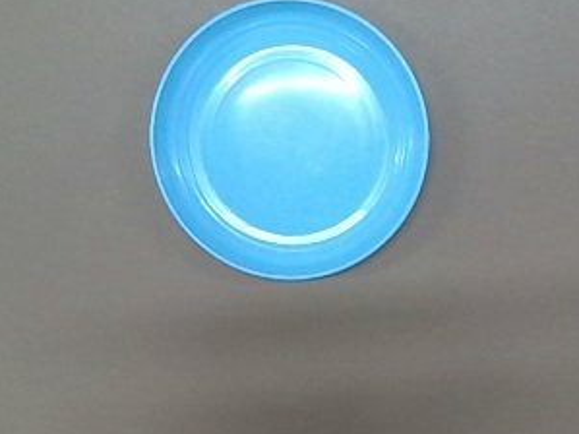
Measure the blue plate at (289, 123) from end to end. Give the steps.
True span ≈ 19.8 cm
Edge pixels: (226, 12), (352, 265)
Span in pixels = √((352 − 226)² + (265 − 12)²) = 283 px
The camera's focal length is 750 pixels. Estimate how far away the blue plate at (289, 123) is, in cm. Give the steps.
Distance = focal length × true span / span in pixels = 750 × 19.8 / 283 = 52.5 cm
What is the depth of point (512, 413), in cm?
59.0
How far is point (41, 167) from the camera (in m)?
0.559
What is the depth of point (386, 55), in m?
0.521
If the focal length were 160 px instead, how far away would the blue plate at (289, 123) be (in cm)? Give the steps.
Distance = focal length × true span / span in pixels = 160 × 19.8 / 283 = 11.2 cm
